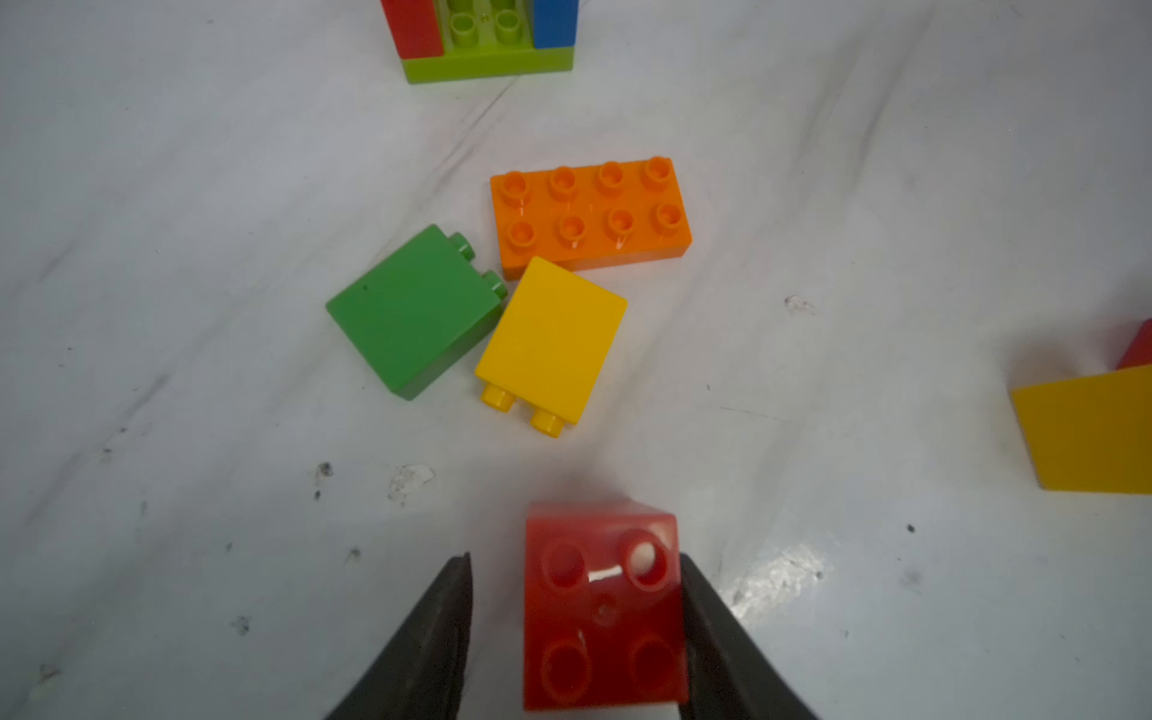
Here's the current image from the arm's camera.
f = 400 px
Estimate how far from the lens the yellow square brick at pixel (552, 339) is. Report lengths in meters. Roughly 0.114m.
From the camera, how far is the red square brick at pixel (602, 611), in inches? Roughly 3.1in.
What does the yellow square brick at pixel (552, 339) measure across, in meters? Best guess: 0.031m.
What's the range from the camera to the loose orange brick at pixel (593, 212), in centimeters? That's 13.2cm.
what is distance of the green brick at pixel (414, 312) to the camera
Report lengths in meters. About 0.113m from the camera.
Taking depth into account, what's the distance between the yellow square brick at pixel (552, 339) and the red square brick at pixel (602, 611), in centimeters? roughly 6.3cm
